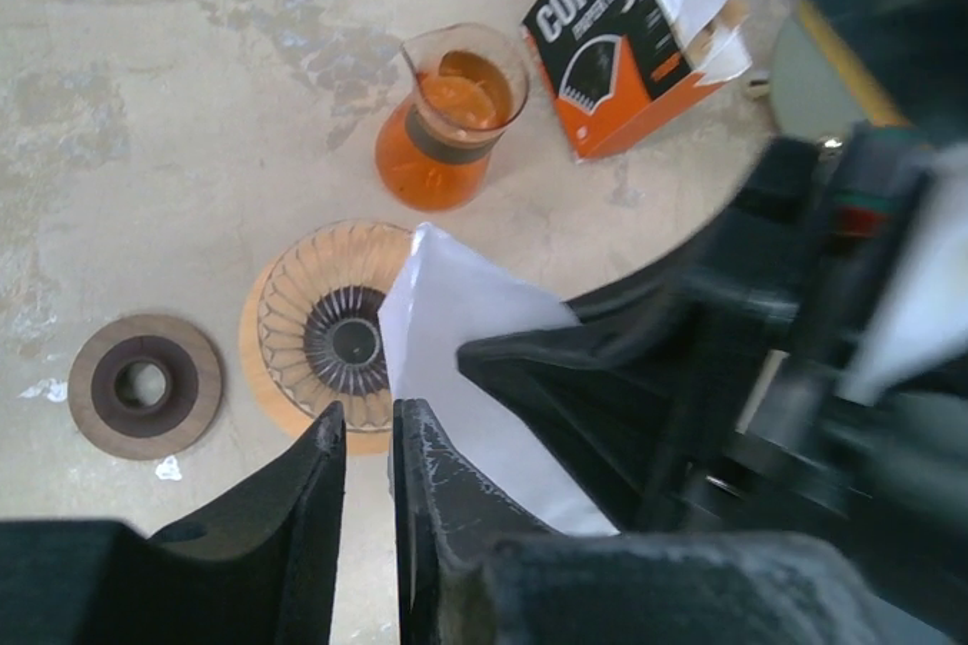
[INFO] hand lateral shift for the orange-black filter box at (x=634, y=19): right: 16.1 centimetres
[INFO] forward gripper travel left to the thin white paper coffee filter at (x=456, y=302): 4.2 centimetres
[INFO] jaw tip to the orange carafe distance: 26.4 centimetres
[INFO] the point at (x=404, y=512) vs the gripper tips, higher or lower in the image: lower
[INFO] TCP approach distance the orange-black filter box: 35.1 centimetres
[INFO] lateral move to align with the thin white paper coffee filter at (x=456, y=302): right: 2.0 centimetres
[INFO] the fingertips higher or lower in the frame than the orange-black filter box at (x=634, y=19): lower
